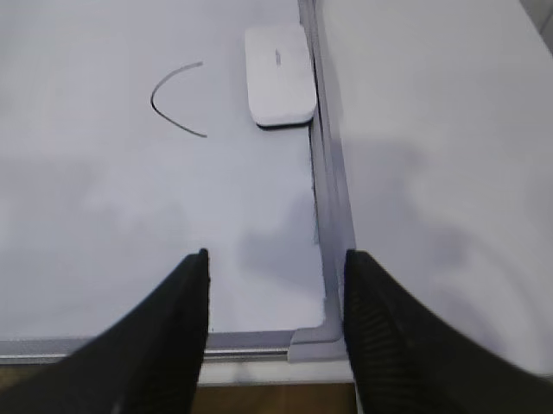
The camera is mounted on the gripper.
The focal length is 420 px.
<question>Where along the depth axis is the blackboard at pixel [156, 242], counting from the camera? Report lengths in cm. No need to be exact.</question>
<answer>Roughly 34 cm.</answer>
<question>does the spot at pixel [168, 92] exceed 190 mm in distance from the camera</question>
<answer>Yes.</answer>
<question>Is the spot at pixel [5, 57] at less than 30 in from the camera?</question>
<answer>Yes.</answer>
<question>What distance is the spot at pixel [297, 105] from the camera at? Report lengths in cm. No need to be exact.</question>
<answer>Roughly 38 cm.</answer>
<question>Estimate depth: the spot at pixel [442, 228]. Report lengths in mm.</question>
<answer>Roughly 345 mm.</answer>
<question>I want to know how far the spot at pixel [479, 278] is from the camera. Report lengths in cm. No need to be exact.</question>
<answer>Roughly 32 cm.</answer>
